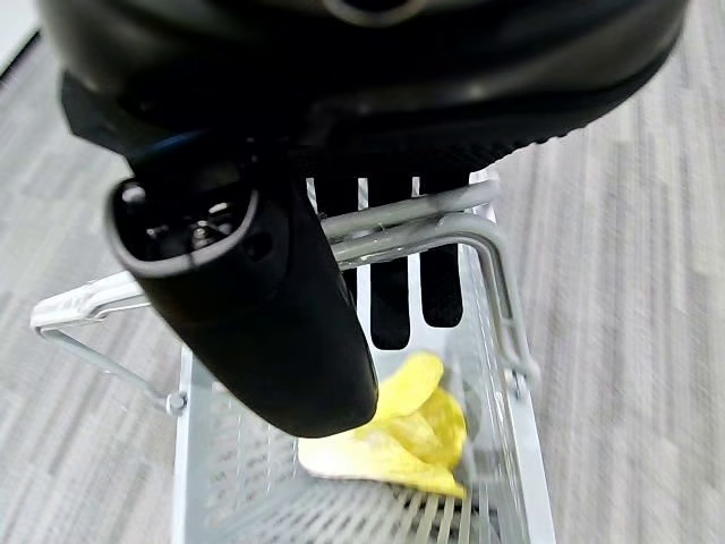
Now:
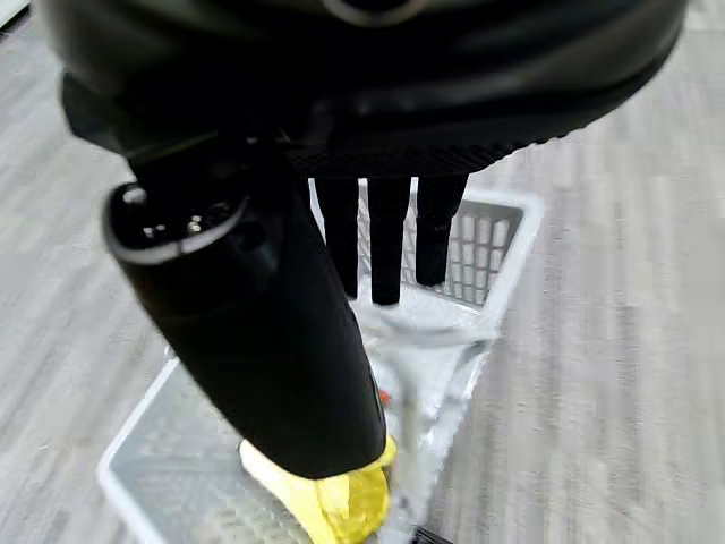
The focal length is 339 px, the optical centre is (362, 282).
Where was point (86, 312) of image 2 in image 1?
hidden
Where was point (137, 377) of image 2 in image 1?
hidden
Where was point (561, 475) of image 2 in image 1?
[629, 453]
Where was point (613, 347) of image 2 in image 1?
[683, 317]
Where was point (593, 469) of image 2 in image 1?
[665, 447]
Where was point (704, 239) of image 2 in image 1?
out of view
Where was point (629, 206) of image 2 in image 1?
[694, 164]
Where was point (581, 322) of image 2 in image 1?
[645, 292]
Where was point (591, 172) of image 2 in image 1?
[648, 131]
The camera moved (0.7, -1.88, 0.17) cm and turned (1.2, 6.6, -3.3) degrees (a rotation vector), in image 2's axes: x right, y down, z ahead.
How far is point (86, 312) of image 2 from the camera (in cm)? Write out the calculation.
Match in image 1: hidden, so can't triangulate
Depth ≈ 82.4 cm
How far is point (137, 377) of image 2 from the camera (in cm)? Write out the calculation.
Match in image 1: hidden, so can't triangulate
Depth ≈ 72.4 cm
